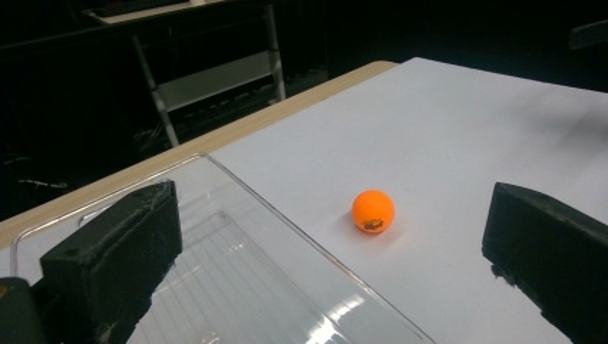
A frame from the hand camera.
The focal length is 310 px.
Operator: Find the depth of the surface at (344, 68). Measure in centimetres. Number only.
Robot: 132.8
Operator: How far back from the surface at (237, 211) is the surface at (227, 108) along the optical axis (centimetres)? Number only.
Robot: 194.2
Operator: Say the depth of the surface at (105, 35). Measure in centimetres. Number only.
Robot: 93.8
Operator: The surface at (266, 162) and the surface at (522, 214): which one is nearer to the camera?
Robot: surface at (522, 214)
